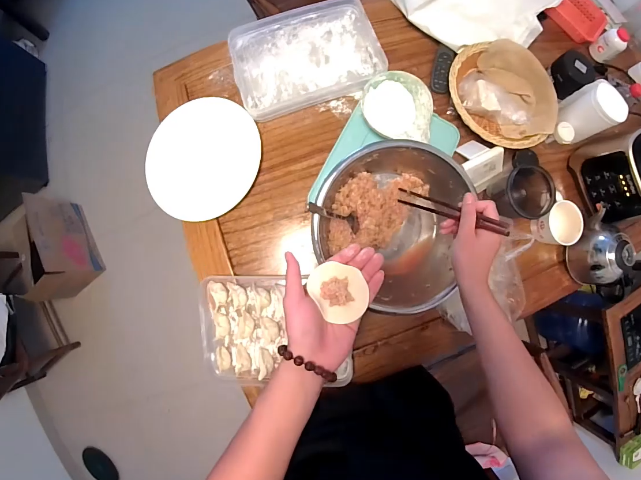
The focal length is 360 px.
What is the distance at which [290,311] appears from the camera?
38.7cm

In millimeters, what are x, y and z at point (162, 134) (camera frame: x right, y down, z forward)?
(-328, -210, 648)

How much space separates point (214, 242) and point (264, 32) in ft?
1.440

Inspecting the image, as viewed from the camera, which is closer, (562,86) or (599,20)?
(562,86)

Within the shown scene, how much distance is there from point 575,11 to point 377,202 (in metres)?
0.817

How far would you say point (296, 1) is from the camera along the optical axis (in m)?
1.042

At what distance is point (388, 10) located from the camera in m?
0.673

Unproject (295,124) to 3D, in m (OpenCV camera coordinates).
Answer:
(-0.052, -0.223, 0.662)

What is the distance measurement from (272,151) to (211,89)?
0.203 m

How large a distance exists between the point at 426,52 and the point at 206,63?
47.4 cm

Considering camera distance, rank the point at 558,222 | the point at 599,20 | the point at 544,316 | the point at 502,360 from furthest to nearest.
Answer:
the point at 544,316 → the point at 599,20 → the point at 558,222 → the point at 502,360

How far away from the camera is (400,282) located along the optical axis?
2.048 feet

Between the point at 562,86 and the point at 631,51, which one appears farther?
the point at 631,51

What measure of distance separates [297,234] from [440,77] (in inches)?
16.99

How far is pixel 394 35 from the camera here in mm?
671

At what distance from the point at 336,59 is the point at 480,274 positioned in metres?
0.489

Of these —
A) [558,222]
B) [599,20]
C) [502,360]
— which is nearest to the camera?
[502,360]

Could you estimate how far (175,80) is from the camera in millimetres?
678

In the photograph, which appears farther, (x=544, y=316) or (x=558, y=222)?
(x=544, y=316)

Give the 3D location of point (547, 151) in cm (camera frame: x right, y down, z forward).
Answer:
(49.7, -20.1, 65.3)

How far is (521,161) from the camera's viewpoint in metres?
0.575

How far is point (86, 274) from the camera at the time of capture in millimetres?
1398

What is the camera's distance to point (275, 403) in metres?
0.349
